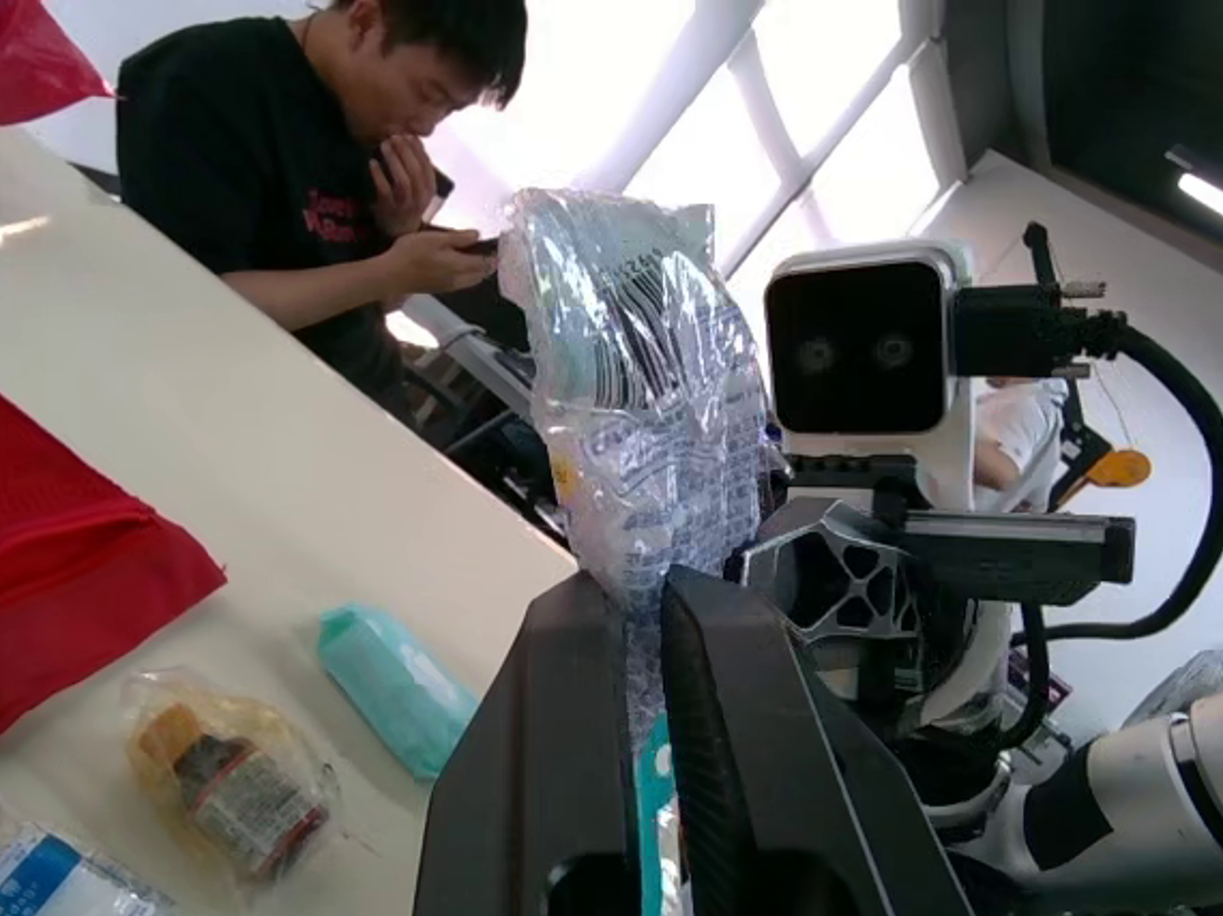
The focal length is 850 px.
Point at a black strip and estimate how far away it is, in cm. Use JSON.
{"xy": [1063, 818], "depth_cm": 32.9}
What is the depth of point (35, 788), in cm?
22.7
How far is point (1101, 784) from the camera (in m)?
0.322
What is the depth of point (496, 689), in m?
0.074
